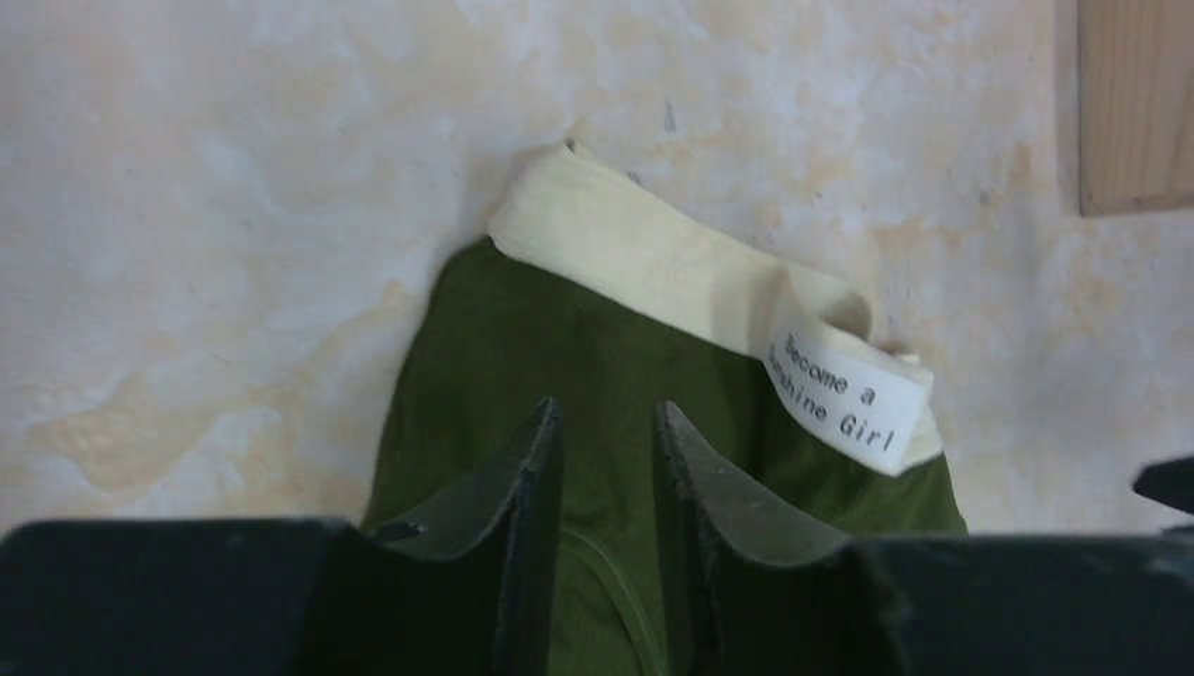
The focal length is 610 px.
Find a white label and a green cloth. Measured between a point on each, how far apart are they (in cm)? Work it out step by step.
White label: pixel (852, 402), depth ≈ 18.6 cm
Green cloth: pixel (524, 338), depth ≈ 19.3 cm
Difference in the image plane ≈ 10.3 cm
Depth difference = 19.3 - 18.6 = 0.7 cm
Straight-line distance = √(difference in the image plane² + depth difference²) = √(10.3² + 0.7²) = 10.3 cm
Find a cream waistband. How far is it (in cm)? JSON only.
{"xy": [577, 224], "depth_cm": 19.6}
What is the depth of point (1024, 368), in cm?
28.0
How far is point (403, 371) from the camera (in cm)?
18.4
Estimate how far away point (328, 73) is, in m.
0.17
